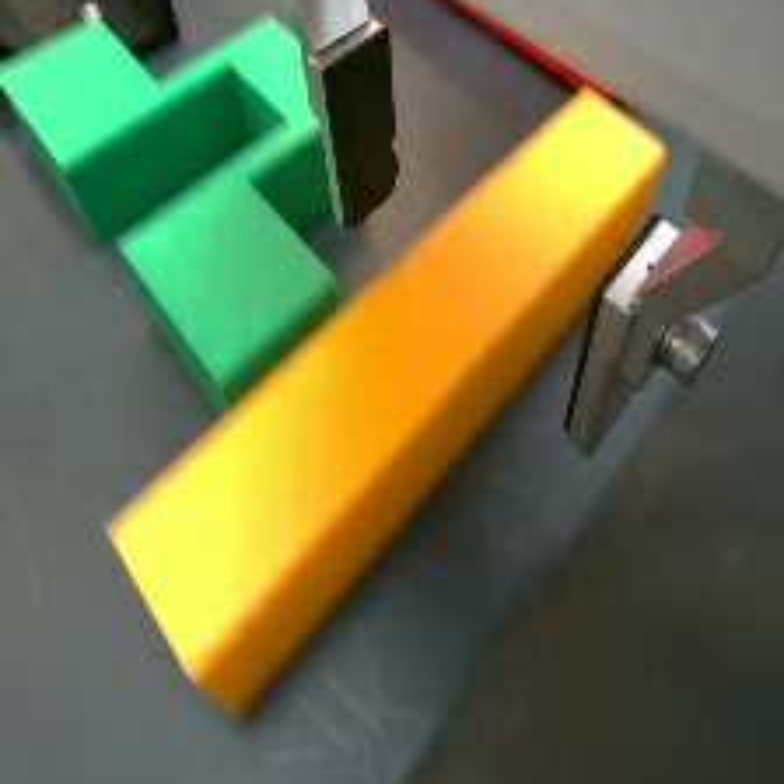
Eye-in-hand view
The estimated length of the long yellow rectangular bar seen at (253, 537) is 20 cm.
